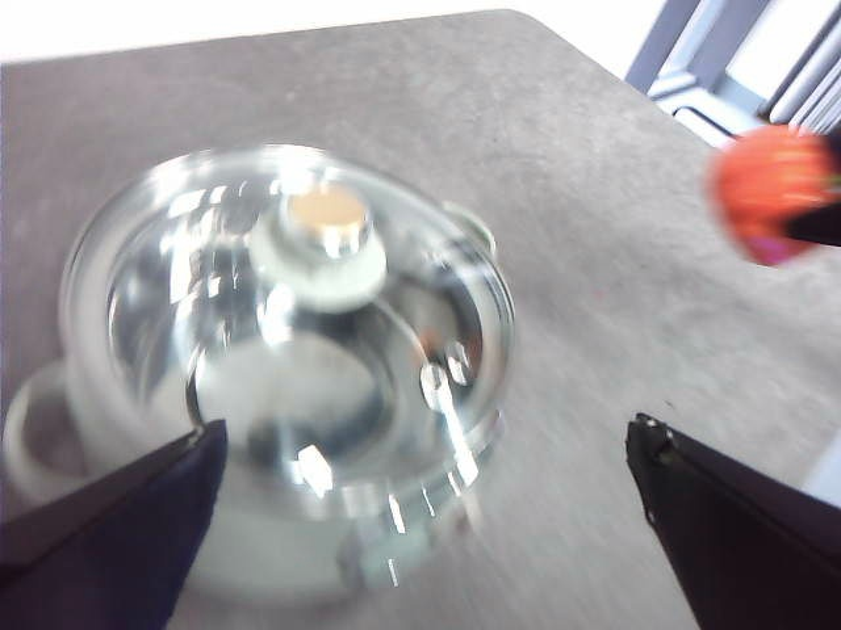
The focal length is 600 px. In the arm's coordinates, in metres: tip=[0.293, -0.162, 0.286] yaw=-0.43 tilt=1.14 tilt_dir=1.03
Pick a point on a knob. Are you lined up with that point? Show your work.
Knob: at (326, 223)
Where the gripper would land if lowered vertically: below the picture
Offset right in the picture ~ -0.033 m
Offset up in the picture ~ 0.163 m
Picture right, in the arm's axes = (cos(yaw), sin(yaw)) = (cos(-0.43), sin(-0.43)) = (0.909, -0.417)
Picture up, in the arm's axes = (-sin(yaw), cos(yaw)) = (0.417, 0.909)
Move = offset right * picture right + offset up * picture up = -0.033 * (0.909, -0.417) + 0.163 * (0.417, 0.909) = (0.038, 0.162) m
Goal = tip + move = (0.293, -0.162) + (0.038, 0.162) = (0.331, 0.000) m
Length of the move = sqrt(0.038**2 + 0.162**2) = 0.166 m
Lined up (within 0.02 m)? 0.166 >= 0.02, so no
